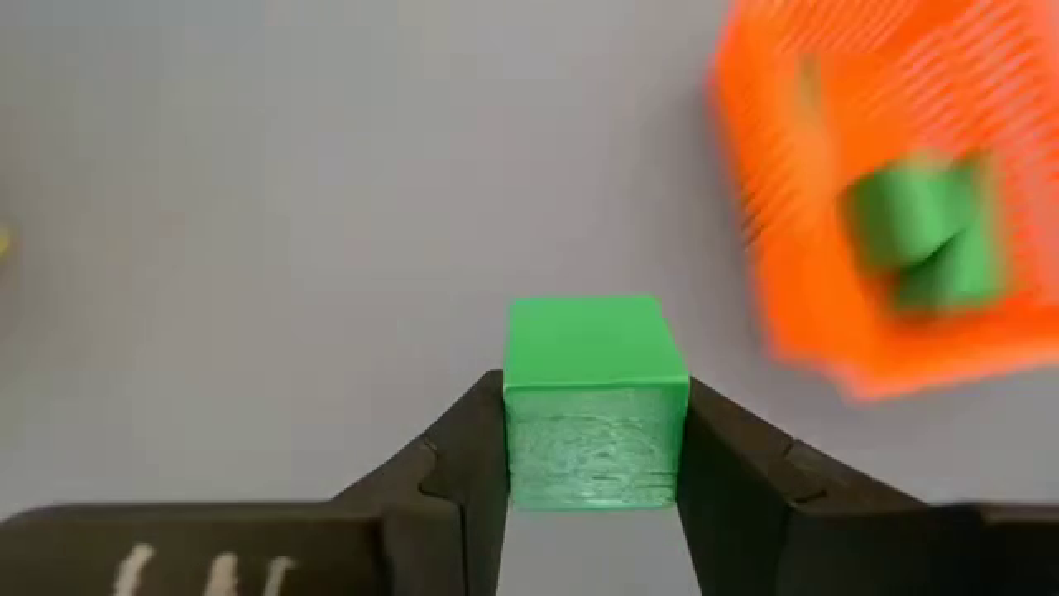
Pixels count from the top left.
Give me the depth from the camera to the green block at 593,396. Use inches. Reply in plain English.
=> The z-distance from the camera to the green block at 593,396 is 3.3 inches.
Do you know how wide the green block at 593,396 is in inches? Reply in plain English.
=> The green block at 593,396 measures 1.2 inches across.
